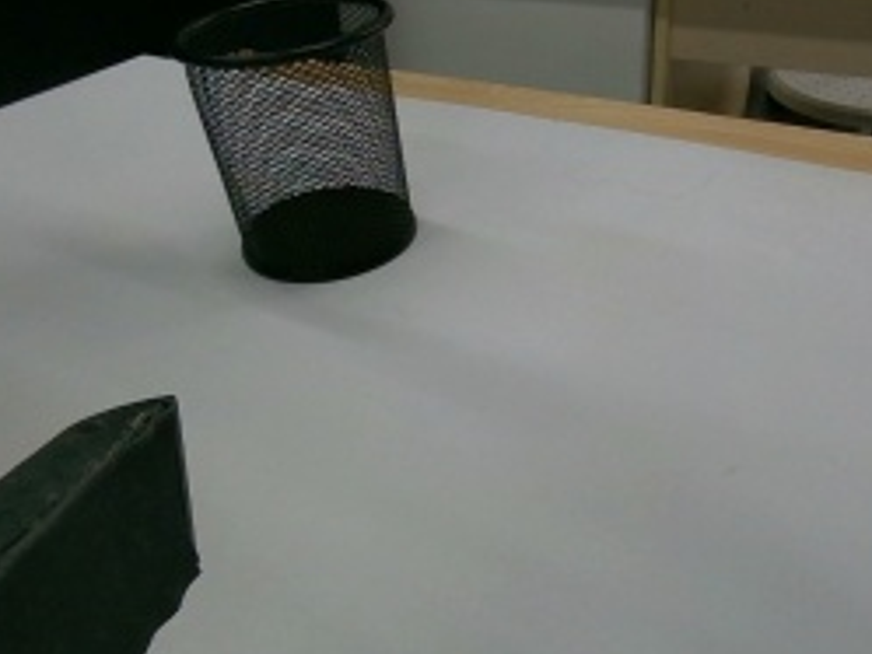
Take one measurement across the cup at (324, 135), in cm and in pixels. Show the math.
True span: about 7.5 cm
Endpoints: (212, 149), (396, 127)
Span in pixels = sqrt((396 - 212)^2 + (149 - 127)^2) = 185 px
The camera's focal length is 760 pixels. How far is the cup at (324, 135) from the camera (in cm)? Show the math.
Depth = focal length * true span / span in pixels = 760 * 7.5 / 185 = 30.8 cm
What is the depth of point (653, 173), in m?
0.387
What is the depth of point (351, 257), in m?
0.330
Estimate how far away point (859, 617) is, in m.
0.187
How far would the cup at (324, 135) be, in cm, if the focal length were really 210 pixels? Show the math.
Depth = focal length * true span / span in pixels = 210 * 7.5 / 185 = 8.5 cm
